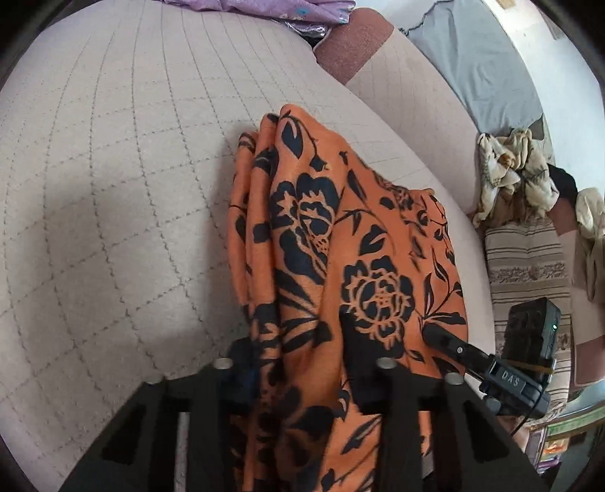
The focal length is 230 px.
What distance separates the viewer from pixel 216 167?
0.16 meters

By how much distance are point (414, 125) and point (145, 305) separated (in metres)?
0.64

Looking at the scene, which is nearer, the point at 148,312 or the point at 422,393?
the point at 422,393

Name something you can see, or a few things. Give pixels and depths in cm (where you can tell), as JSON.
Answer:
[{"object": "rust-trimmed bolster", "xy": [359, 49]}, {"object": "grey cloth", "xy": [477, 64]}, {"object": "striped cushion", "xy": [530, 265]}, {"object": "quilted beige cushion", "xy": [124, 190], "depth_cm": 11.2}]

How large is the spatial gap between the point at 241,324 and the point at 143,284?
0.07 m

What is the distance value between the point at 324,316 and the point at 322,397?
0.04m

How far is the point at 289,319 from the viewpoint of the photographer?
97 mm

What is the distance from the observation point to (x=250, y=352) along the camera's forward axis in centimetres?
9.0

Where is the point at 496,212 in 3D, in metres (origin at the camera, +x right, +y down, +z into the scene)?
(0.752, -0.190, 0.659)

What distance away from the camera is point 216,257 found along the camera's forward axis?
147 mm

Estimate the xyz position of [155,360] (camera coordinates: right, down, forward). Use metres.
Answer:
(-0.086, 0.058, 0.107)

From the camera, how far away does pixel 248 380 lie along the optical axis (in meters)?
0.08

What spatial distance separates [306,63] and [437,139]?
0.41 meters

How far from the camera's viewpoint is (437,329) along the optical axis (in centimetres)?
18.5

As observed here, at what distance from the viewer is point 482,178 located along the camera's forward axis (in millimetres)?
572

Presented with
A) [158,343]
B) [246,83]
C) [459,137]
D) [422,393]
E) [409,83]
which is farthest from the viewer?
[459,137]

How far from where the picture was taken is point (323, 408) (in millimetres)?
78

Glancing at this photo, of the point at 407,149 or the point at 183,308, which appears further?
the point at 407,149
